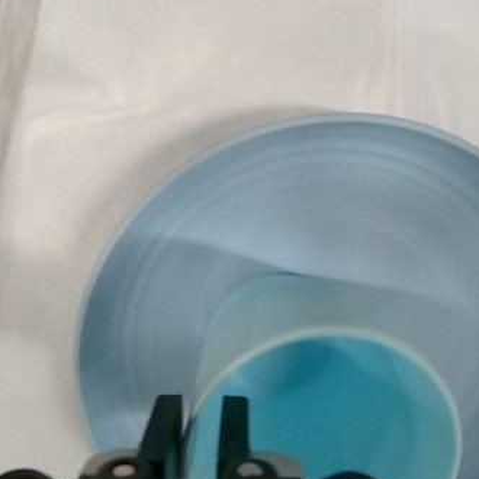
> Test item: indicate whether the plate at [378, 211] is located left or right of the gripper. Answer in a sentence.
From the hand's current position, the plate at [378, 211] is to the right.
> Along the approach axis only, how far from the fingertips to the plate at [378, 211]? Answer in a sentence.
The approach depth from the fingertips to the plate at [378, 211] is about 2.5 in.
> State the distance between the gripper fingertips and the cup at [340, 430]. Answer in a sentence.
The distance from the fingertips to the cup at [340, 430] is 2.4 in.
